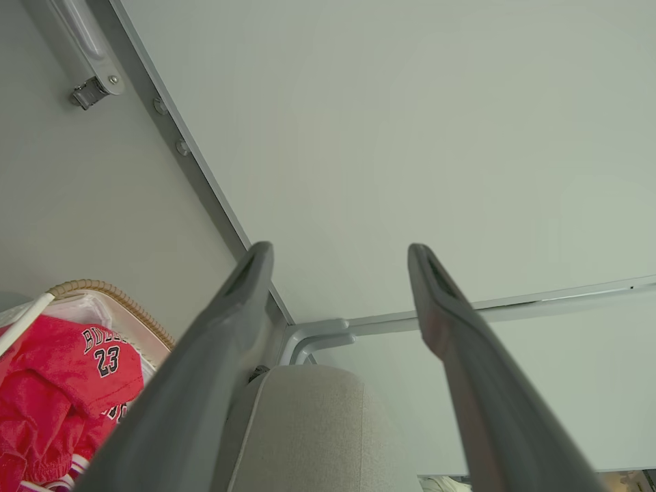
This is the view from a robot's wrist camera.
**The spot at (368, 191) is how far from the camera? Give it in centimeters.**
70.3 cm

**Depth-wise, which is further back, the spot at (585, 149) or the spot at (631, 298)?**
the spot at (631, 298)

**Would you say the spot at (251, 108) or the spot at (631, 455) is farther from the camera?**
the spot at (631, 455)

